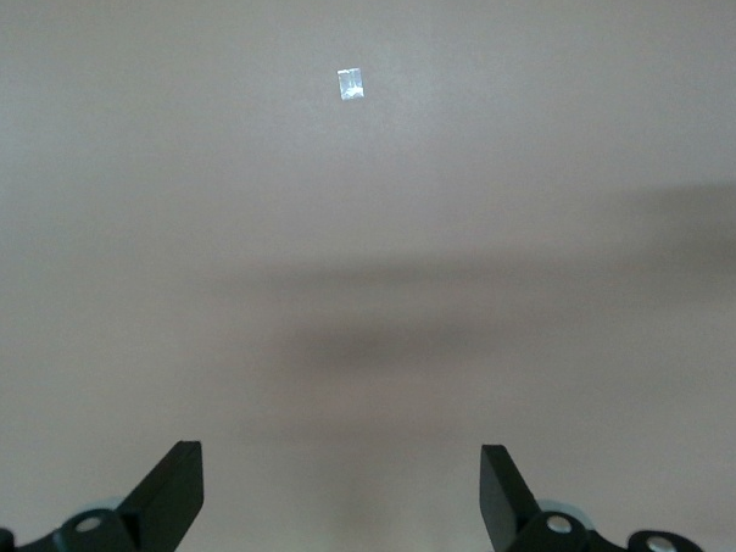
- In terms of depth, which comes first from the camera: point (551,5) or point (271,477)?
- Point (551,5).
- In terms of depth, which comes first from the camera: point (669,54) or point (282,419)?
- Point (669,54).
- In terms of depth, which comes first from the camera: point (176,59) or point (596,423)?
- Point (176,59).
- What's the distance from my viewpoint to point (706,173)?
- Approximately 513 mm.
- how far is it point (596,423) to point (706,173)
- Approximately 322 mm.
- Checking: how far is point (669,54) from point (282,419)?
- Approximately 610 mm.
